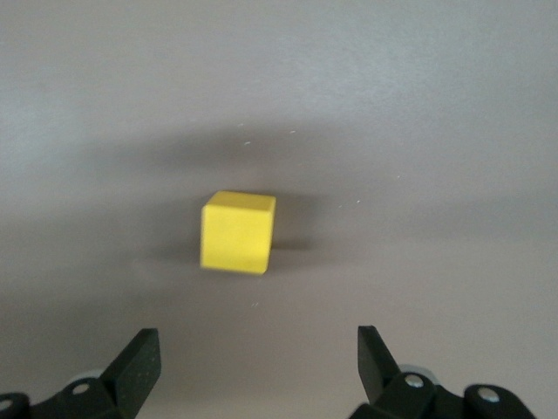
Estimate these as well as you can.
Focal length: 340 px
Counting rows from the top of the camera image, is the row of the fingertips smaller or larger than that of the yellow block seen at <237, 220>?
larger

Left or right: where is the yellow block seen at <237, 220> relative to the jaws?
left

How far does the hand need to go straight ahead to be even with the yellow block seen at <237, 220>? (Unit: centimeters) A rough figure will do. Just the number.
10

